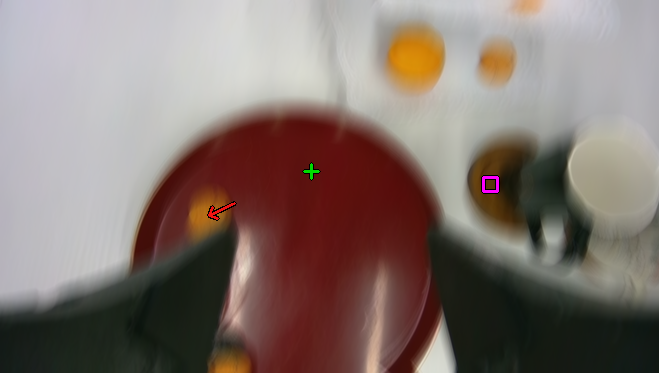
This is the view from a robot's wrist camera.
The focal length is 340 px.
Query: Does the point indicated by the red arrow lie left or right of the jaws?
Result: Left.
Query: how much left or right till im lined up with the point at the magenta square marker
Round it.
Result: Right: 0.17 meters.
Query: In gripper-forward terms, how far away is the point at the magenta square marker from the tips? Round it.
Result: 0.16 meters.
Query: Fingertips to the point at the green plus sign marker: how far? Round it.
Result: 0.21 meters.
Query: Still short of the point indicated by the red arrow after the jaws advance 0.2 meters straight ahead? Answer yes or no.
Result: No.
